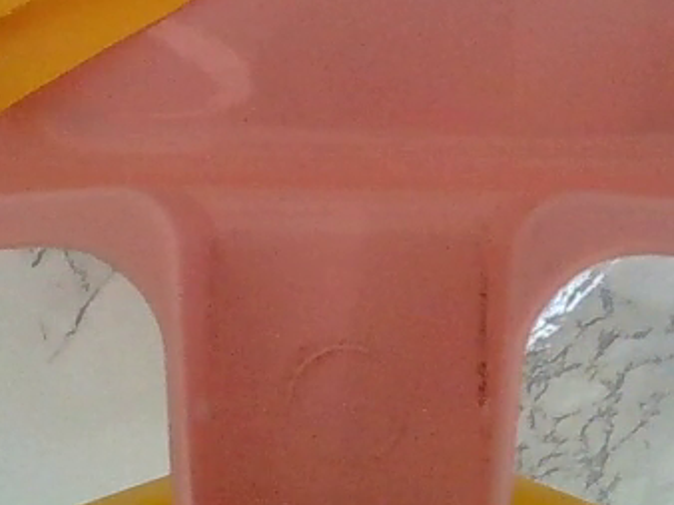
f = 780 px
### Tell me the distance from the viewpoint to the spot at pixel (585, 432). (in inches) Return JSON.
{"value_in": 5.0}

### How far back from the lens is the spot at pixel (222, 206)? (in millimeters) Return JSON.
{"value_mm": 55}

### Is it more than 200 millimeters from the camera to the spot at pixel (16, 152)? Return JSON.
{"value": false}

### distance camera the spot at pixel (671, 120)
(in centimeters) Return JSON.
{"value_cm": 8.8}

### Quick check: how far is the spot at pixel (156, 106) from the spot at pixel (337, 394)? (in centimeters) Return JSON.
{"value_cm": 4.7}

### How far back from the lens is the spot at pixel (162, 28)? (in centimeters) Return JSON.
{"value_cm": 8.9}

